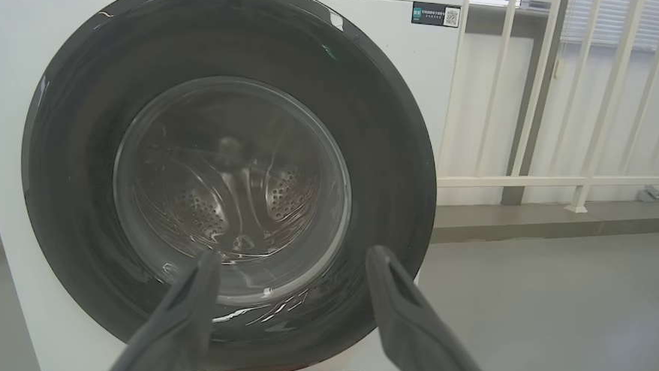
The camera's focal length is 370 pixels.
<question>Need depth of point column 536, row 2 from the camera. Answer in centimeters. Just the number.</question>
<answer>160</answer>
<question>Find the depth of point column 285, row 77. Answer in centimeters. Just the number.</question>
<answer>43</answer>
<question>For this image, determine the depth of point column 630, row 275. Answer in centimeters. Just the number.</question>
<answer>135</answer>
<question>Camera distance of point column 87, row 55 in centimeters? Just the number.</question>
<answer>37</answer>
